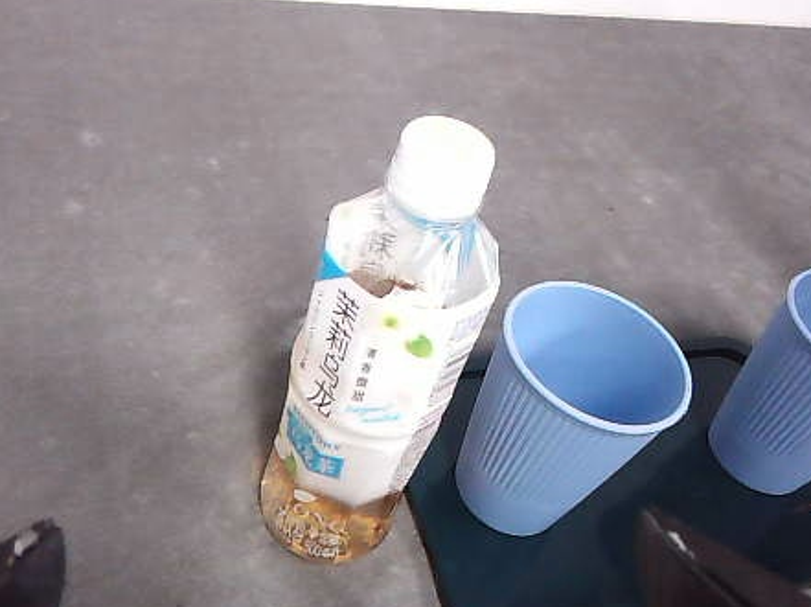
Q1. From this photo, how wide is the bottle at (x=405, y=287)? A rough figure will do.
A1. 6 cm

Q2. Estimate how far from the lens the bottle at (x=405, y=287) is. A rough figure will do.
A2. 26 cm

